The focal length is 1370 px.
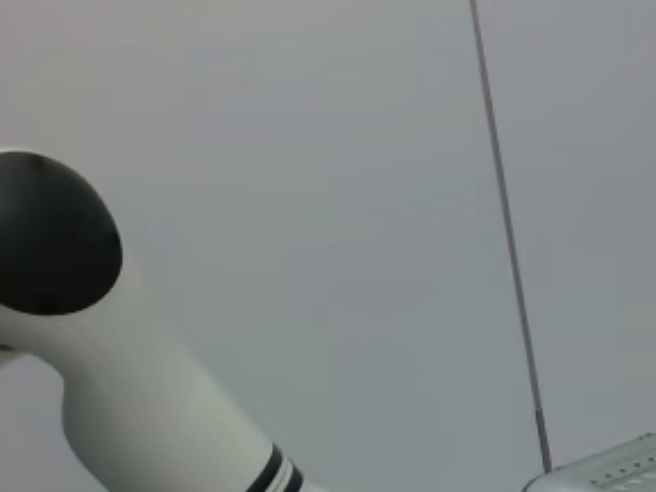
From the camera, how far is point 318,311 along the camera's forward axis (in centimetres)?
86.1

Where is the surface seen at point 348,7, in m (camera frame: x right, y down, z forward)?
(0.014, -0.147, 0.872)

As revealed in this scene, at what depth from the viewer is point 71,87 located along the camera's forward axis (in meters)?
0.866

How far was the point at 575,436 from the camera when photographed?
2.821 ft

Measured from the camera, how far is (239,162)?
86.5 centimetres

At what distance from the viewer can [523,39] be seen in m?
0.873

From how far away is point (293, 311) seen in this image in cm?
86.1

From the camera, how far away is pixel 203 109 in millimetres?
867

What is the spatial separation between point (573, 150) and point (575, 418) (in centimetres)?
17.1

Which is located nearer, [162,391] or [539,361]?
[162,391]

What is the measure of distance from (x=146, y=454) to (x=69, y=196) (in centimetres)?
10.4

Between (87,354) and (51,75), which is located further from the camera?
(51,75)

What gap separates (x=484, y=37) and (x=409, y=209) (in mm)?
118

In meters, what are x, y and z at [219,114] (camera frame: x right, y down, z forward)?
(-0.065, -0.080, 0.867)

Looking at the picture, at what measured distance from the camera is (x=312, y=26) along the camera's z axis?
2.857 ft

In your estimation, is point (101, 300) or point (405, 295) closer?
point (101, 300)

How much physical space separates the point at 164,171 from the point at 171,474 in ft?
1.131

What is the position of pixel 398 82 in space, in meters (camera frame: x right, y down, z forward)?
(0.044, -0.102, 0.870)

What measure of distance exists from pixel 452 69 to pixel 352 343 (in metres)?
0.183

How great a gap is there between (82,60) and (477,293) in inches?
10.90

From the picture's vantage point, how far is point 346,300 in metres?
0.862
